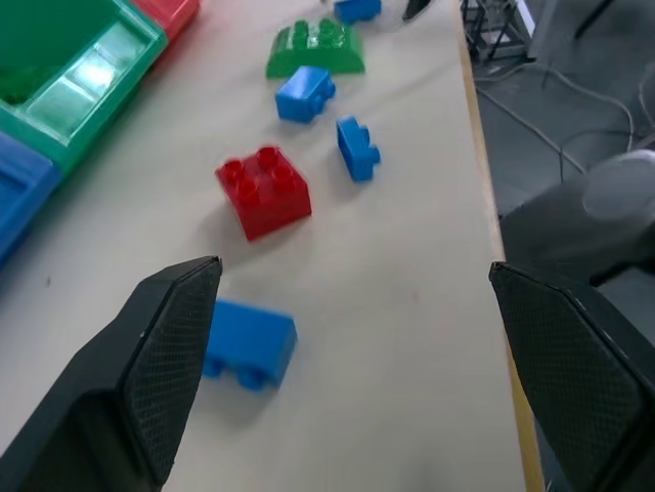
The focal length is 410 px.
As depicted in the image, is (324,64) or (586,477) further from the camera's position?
(324,64)

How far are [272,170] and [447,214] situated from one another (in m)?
0.078

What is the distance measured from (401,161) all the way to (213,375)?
13.1 centimetres

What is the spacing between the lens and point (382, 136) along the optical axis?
0.701 ft

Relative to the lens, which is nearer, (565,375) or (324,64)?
(565,375)

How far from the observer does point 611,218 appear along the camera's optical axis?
335 millimetres

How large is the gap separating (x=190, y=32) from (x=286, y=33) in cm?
10.1

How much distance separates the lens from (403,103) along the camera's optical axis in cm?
23.0

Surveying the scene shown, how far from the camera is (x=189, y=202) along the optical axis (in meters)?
0.198

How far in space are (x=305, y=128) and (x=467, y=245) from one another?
11.5cm

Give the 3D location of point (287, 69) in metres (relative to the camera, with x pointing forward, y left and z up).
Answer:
(0.258, 0.025, 0.115)

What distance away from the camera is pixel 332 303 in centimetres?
15.3

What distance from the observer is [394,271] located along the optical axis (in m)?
0.159

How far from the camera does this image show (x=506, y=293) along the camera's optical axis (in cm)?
9.5

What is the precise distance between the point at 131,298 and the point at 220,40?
0.289m

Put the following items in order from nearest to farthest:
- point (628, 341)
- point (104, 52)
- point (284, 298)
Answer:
point (628, 341) < point (284, 298) < point (104, 52)

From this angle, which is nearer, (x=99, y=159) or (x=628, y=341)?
(x=628, y=341)

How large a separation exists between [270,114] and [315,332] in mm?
148

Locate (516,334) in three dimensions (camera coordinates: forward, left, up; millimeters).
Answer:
(91, -43, -20)

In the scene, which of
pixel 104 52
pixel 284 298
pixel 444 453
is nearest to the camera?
pixel 444 453

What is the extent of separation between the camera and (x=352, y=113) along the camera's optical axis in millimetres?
231

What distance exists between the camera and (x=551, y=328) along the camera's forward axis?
0.076m

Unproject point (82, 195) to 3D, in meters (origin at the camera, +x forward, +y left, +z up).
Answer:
(0.210, 0.128, 0.028)
